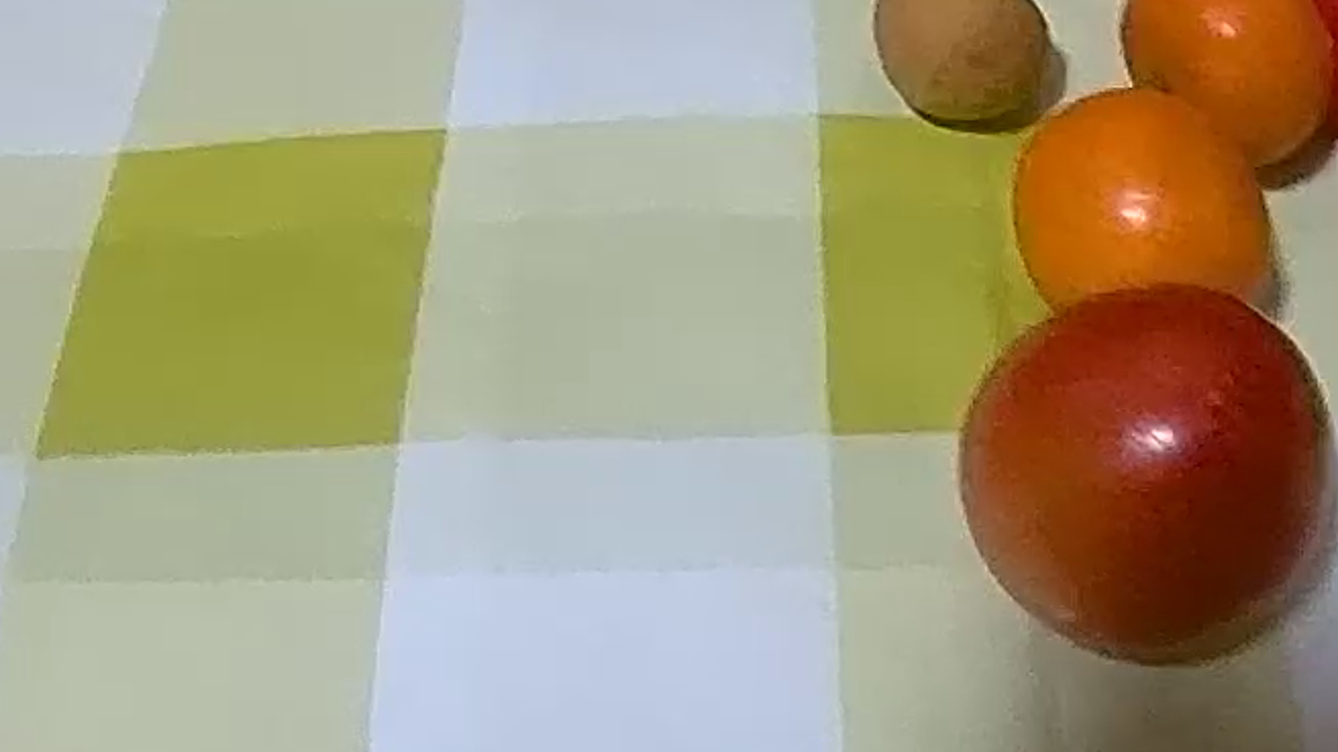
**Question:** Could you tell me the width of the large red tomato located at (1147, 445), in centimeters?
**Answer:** It measures about 4.2 cm.

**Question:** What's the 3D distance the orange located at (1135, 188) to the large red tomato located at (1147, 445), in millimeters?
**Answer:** They're about 46 mm apart.

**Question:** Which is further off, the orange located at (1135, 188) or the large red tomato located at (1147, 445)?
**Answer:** The orange is the more distant one.

